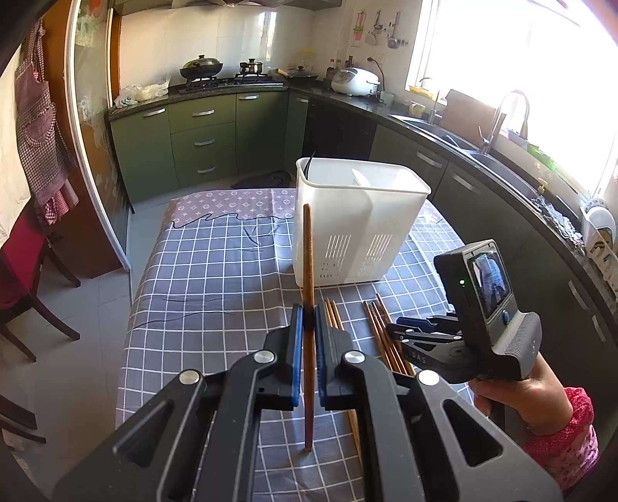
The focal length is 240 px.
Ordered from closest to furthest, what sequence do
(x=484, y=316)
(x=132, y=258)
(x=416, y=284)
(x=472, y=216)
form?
(x=484, y=316)
(x=416, y=284)
(x=472, y=216)
(x=132, y=258)

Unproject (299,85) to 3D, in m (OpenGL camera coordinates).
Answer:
(-0.057, 1.269, -1.476)

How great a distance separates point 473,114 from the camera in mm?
909

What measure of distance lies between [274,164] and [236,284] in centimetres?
177.4

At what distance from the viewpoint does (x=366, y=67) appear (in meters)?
1.376

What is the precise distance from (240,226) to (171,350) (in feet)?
0.768

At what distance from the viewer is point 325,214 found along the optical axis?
0.228 m

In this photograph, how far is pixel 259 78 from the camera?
1.471m

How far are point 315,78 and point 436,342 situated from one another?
204.2 centimetres

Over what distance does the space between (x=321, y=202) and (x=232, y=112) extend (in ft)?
5.129

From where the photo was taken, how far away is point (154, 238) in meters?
1.308

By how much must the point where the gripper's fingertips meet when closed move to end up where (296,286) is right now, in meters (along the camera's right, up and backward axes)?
(-0.014, -0.011, -0.189)

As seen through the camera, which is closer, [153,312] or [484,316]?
[484,316]

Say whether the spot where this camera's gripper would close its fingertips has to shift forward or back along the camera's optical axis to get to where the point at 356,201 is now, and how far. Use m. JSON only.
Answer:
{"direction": "forward", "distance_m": 0.091}

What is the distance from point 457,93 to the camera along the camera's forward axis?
37.71 inches

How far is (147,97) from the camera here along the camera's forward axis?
3.572 ft

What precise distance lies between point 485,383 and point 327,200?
0.214m

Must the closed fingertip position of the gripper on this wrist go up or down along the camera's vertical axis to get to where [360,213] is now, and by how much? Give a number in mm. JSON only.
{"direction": "up", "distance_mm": 74}

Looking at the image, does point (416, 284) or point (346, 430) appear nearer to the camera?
point (346, 430)

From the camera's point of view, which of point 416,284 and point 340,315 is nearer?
point 340,315

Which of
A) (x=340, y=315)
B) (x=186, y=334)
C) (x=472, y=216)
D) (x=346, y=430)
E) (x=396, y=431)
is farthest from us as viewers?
(x=472, y=216)

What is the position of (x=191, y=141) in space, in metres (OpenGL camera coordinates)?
(-0.791, 0.759, -1.362)

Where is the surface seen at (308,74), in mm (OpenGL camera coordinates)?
(14, 1432, -1515)

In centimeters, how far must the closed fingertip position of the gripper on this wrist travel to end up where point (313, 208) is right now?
11.9

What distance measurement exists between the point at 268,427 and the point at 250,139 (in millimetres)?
1785

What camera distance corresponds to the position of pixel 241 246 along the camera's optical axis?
14.18 inches

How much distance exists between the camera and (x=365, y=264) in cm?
30.1
